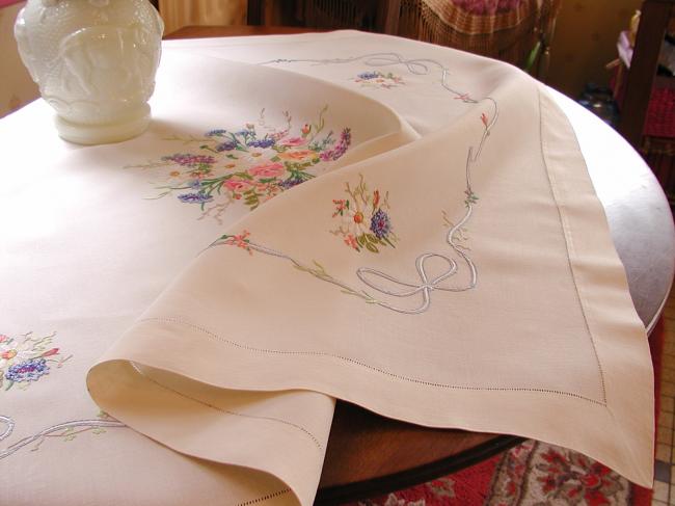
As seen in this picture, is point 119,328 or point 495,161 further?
point 495,161

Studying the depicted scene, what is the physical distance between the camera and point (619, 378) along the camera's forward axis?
0.53 m

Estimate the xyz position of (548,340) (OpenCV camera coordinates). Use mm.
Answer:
(171, 71, 565)

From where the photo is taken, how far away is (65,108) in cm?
86

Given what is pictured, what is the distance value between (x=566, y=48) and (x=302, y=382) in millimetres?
2557

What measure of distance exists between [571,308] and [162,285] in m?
0.36

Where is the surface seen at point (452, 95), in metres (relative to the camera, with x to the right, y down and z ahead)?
(0.17, -0.23, 1.03)

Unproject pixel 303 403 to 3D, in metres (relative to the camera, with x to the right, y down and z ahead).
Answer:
(-0.02, 0.10, 0.46)

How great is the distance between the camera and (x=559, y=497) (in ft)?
4.18

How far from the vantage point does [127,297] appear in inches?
23.4

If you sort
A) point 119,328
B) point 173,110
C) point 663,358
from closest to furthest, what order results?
point 119,328, point 173,110, point 663,358

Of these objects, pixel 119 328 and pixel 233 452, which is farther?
pixel 119 328

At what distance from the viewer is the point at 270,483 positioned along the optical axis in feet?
1.40

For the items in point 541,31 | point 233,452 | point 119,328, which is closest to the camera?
point 233,452

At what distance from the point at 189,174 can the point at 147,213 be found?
0.37 feet

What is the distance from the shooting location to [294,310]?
1.82 feet

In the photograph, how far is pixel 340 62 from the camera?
1.18m

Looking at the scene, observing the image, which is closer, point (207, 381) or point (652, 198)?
point (207, 381)

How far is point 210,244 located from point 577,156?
50cm

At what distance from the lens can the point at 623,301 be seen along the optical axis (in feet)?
2.03

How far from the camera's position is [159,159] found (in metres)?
0.87

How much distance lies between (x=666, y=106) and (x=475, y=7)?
2.03 ft

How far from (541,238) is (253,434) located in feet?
1.31
